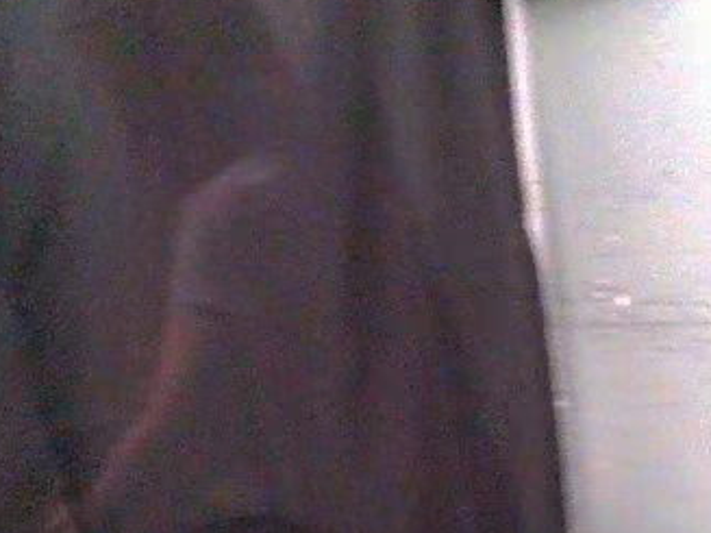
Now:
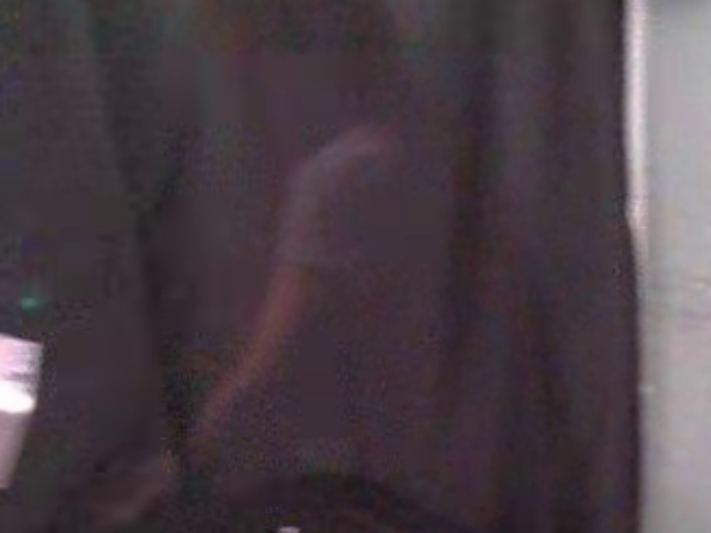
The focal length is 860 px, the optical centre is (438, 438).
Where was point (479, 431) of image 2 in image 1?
[395, 460]
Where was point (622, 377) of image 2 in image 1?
[535, 393]
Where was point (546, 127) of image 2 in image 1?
[436, 145]
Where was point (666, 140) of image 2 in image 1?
[558, 151]
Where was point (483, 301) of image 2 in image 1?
[387, 326]
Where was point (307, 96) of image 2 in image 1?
[184, 128]
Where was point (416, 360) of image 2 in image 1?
[322, 391]
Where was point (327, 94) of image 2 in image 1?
[204, 125]
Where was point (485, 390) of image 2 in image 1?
[398, 417]
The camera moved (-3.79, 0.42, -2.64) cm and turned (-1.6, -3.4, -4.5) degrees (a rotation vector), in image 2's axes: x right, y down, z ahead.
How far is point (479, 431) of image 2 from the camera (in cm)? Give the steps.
In image 1: (395, 460)
Lens distortion: small
Without the rotation = (395, 460) rotated by (1.6, 3.4, 4.5) degrees = (445, 435)
Disparity in x = 445 − 479 = -34 px
Pixels from centre = 445 − 438 = 7 px
Depth = (focal length × move right − pixels from centre × move ahead) / disparity = (860 × (-3.79) − 7 × (-2.64)) / (-34) = (-3259.4 − (-18.48)) / (-34) = -3240.92 / (-34) = 95.3 cm
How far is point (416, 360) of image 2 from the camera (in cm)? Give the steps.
In image 1: (322, 391)
Lens distortion: small
Without the rotation = (322, 391) rotated by (1.6, 3.4, 4.5) degrees = (378, 360)
Disparity in x = 378 − 416 = -38 px
Pixels from centre = 378 − 438 = -60 px
Depth = (focal length × move right − pixels from centre × move ahead) / disparity = (860 × (-3.79) − (-60) × (-2.64)) / (-38) = (-3259.4 − 158.4) / (-38) = -3417.8 / (-38) = 89.9 cm
